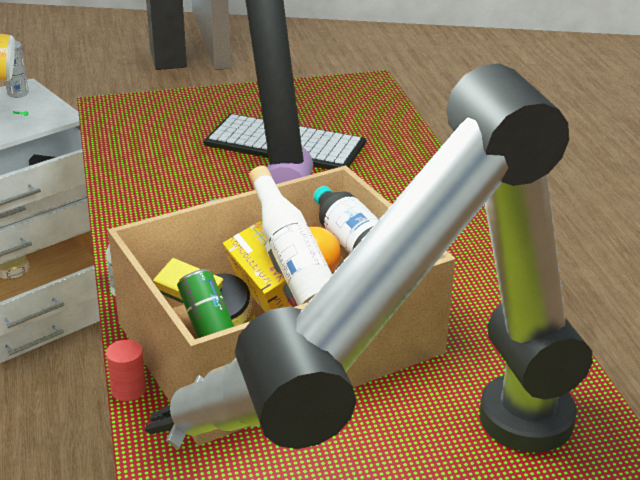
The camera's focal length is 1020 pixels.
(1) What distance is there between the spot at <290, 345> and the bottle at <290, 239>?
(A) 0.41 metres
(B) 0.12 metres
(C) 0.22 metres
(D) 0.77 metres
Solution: A
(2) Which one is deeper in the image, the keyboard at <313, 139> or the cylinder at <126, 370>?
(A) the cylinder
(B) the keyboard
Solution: B
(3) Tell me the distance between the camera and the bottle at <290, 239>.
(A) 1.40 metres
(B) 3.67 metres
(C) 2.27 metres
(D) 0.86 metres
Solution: A
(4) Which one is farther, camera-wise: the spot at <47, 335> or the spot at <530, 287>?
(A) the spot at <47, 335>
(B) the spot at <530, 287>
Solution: A
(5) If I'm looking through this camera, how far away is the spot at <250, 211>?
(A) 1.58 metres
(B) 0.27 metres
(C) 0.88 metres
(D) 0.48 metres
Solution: A
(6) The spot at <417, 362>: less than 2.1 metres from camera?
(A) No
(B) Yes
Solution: B
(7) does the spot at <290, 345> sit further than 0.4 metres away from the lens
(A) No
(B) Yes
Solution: B
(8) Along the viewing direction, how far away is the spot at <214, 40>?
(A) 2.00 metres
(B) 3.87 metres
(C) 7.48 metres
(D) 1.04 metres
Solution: B
